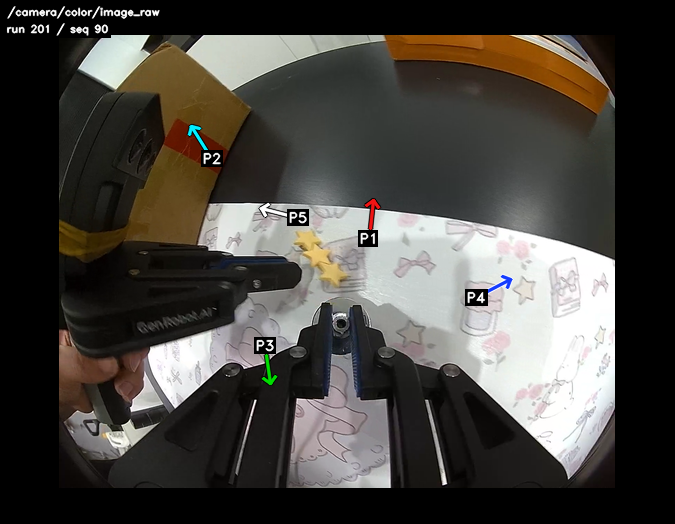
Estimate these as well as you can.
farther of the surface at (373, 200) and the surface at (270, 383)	the surface at (373, 200)
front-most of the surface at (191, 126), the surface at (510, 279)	the surface at (510, 279)
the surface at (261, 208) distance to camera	219 mm
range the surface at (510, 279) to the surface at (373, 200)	124 mm
